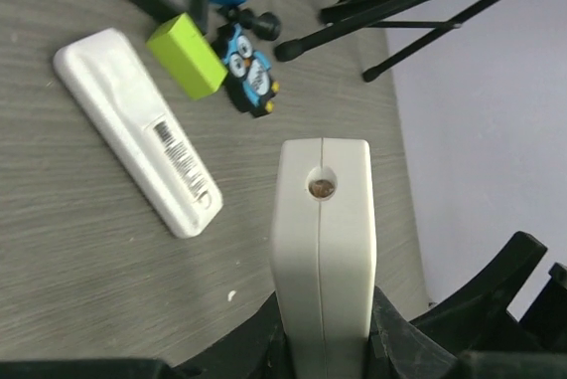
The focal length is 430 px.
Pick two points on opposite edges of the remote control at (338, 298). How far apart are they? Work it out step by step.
Physical size ≈ 2.0 cm
Opposite edges: (277, 298), (372, 298)
Size in the image = 372 - 277 = 95 px
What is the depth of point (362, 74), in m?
0.637
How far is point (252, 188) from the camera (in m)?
0.380
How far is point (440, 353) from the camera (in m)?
0.086
